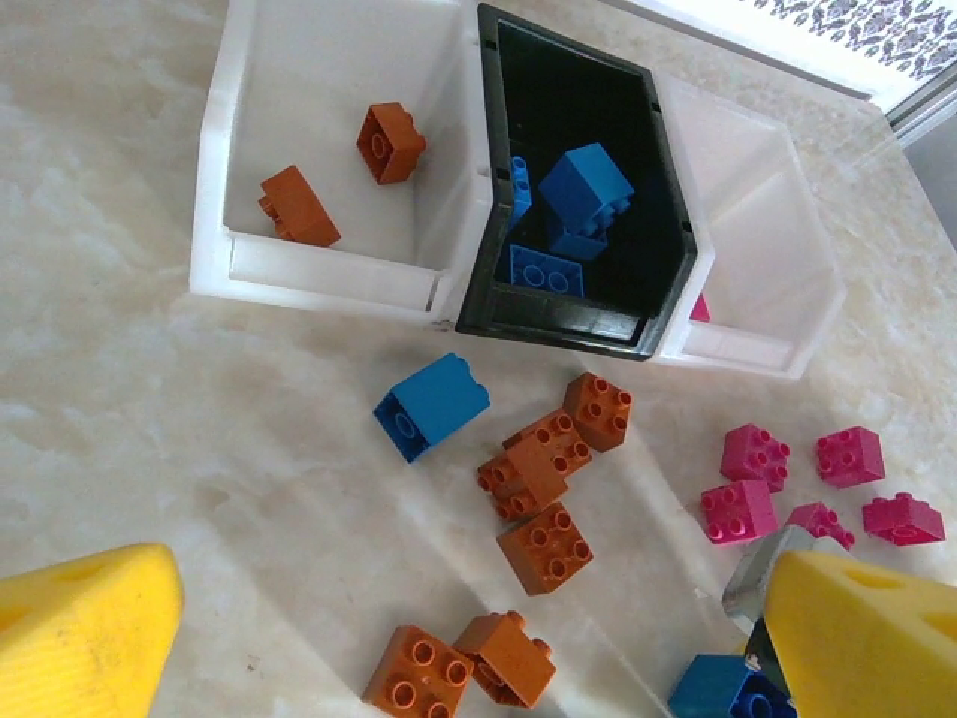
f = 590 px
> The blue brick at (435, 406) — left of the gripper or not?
yes
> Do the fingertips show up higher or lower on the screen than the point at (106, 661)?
higher
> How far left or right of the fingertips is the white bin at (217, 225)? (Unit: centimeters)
left: 10.4 centimeters
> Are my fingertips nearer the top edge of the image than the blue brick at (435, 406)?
no
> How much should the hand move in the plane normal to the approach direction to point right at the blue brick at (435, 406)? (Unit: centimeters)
left: 1.7 centimeters, then down: 6.2 centimeters
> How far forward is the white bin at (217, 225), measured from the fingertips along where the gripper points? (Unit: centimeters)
approx. 16.8 centimeters
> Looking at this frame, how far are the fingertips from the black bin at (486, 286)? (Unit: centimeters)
approx. 20.3 centimeters
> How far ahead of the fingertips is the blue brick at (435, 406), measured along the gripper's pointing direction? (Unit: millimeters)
approx. 161 millimeters
